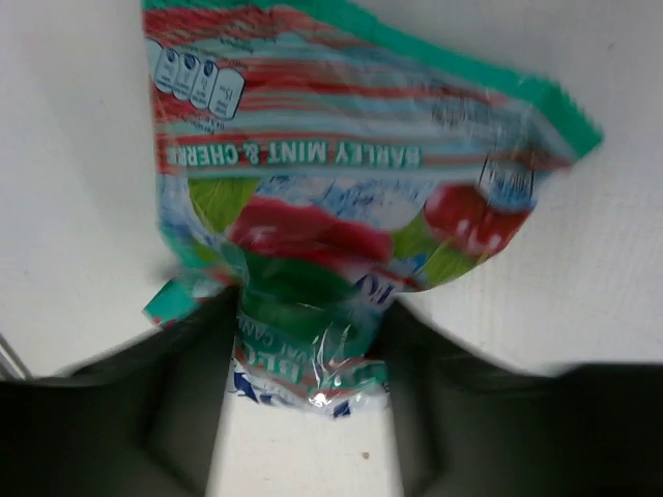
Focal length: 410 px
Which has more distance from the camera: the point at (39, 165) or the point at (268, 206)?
The point at (39, 165).
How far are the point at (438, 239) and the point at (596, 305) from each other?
Approx. 7.6 cm.
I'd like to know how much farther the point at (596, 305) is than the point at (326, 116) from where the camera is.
Approx. 3.8 cm.
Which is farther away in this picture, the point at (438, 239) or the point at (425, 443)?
The point at (438, 239).
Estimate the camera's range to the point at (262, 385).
Approx. 12.9 cm.
